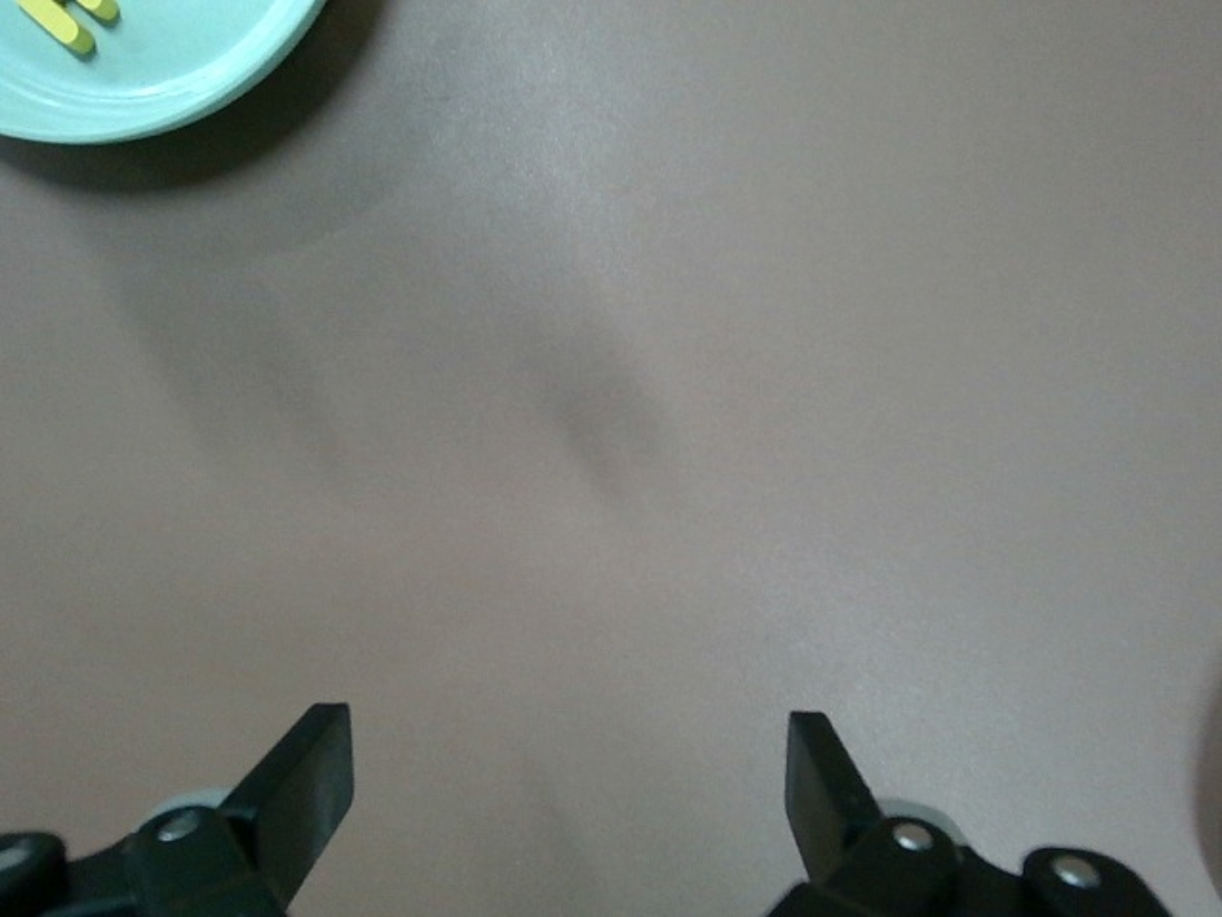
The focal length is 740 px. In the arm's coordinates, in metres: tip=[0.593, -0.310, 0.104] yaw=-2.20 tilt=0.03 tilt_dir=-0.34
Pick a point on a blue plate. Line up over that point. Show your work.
Blue plate: at (176, 58)
Where the gripper would land: (592, 618)
Gap right in the image: about -0.139 m
Gap up in the image: about 0.202 m
Image right, in the arm's axes = (cos(yaw), sin(yaw)) = (cos(-2.20), sin(-2.20)) = (-0.589, -0.808)
Image up, in the arm's axes = (-sin(yaw), cos(yaw)) = (0.808, -0.589)
Move = gap right * image right + gap up * image up = -0.139 * (-0.589, -0.808) + 0.202 * (0.808, -0.589) = (0.245, -0.007) m
Target = tip + move = (0.593, -0.310) + (0.245, -0.007) = (0.838, -0.317) m
Distance to move = sqrt(0.245^2 + (-0.007)^2) = 0.245 m
Lined up before the move (within 0.02 m)? 0.245 >= 0.02, so no
